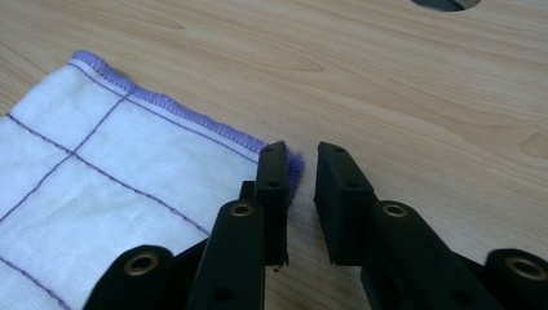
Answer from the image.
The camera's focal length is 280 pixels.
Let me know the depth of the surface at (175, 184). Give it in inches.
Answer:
It's roughly 5.0 inches from the lens.
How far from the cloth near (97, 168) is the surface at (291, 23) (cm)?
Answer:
About 13.9 centimeters.
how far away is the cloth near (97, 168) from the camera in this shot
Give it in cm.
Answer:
Its depth is about 13.3 centimeters.
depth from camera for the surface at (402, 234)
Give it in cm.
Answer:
Maybe 6.1 centimeters.
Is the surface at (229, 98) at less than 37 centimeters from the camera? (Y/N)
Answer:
Y
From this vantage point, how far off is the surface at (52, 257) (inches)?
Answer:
Its depth is about 4.4 inches.
